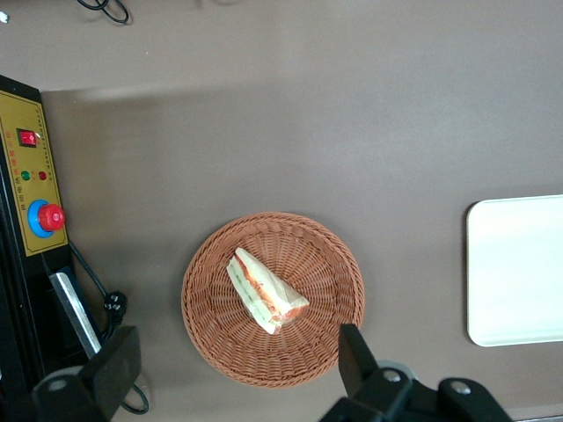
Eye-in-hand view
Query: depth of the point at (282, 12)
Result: roughly 55.6 centimeters
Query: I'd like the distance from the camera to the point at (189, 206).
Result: roughly 58.4 centimeters
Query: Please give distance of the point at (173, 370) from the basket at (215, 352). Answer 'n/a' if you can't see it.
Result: roughly 11.1 centimeters
